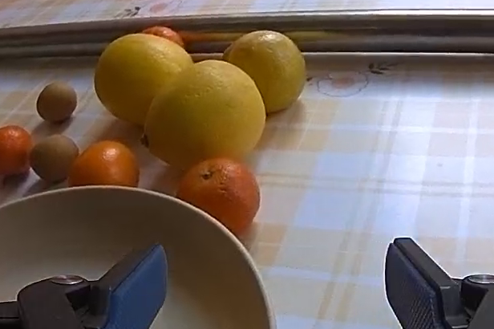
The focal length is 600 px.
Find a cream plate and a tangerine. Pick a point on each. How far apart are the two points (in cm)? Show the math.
Cream plate: at (212, 322), depth ≈ 22.1 cm
Tangerine: at (221, 188), depth ≈ 25.8 cm
Offset in the image plane ≈ 4.8 cm
Depth offset = 25.8 - 22.1 = 3.7 cm
Distance = √(offset in the image plane² + depth offset²) = √(4.8² + 3.7²) = 6.1 cm
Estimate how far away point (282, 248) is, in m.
0.259
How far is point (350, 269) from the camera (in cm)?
24.2
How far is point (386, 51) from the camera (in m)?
0.372
